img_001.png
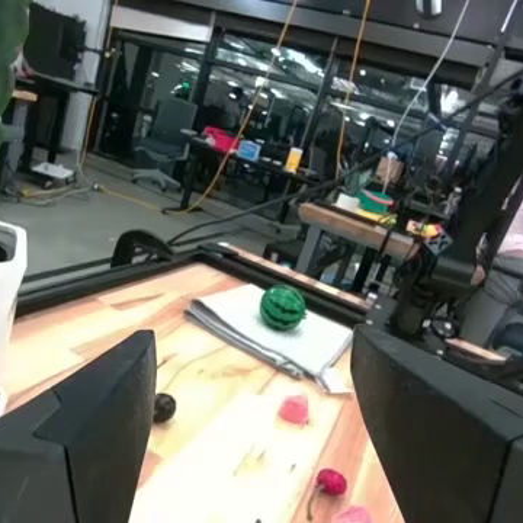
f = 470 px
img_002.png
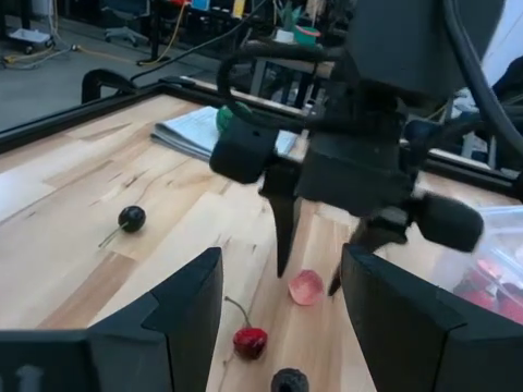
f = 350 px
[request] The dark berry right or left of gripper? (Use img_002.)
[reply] left
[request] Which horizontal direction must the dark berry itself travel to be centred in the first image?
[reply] right
